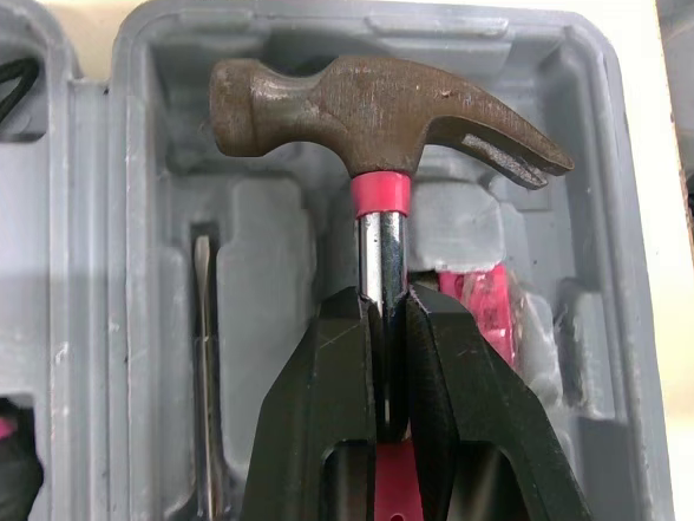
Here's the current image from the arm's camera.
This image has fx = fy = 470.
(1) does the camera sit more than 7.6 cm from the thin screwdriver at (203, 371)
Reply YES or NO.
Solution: YES
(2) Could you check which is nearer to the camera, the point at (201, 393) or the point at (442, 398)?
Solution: the point at (442, 398)
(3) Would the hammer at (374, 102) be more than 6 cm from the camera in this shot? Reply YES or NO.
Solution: YES
